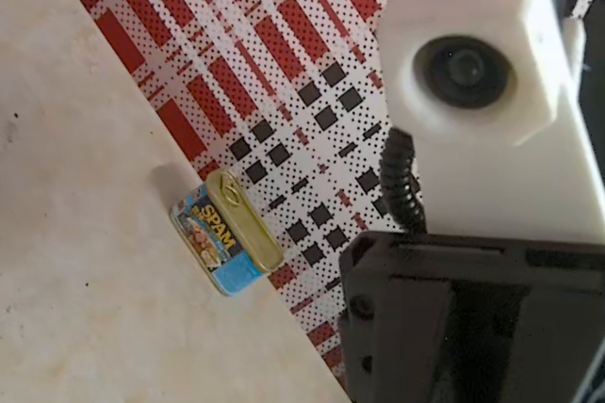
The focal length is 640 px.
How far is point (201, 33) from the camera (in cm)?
69.6
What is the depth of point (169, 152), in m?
0.630
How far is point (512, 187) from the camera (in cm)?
16.1
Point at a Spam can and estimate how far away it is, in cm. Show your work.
Position in the image: (224, 232)
Edges: (197, 188), (255, 279)
Size in pixels = √((255 - 197)² + (279 - 188)²) = 108 px
True size ≈ 9.2 cm
Depth = focal length × true size / size in pixels = 640 × 9.2 / 108 = 54.5 cm
